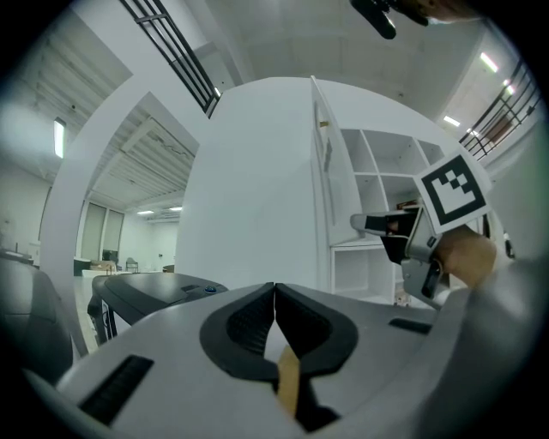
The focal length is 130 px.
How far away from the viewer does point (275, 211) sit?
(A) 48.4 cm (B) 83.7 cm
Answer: B
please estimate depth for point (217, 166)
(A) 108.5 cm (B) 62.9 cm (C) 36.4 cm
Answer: A
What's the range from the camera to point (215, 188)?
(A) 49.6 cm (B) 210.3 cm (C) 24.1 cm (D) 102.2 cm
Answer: D
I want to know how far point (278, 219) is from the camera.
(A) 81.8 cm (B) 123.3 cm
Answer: A
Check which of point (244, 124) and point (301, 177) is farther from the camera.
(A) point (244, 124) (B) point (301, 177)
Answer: A
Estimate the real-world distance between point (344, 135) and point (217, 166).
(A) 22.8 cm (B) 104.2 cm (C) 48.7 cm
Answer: B
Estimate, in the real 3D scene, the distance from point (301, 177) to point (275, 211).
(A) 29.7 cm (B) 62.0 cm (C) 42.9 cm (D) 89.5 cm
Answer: A
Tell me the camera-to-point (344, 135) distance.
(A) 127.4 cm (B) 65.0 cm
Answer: B
